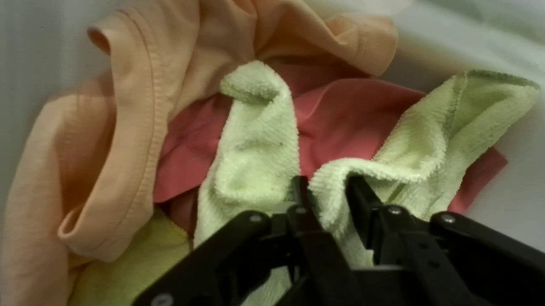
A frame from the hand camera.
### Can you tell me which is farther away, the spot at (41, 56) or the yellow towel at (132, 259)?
the yellow towel at (132, 259)

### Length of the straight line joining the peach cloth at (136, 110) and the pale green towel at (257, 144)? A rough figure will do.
6 centimetres

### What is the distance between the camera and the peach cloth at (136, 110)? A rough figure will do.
13 centimetres

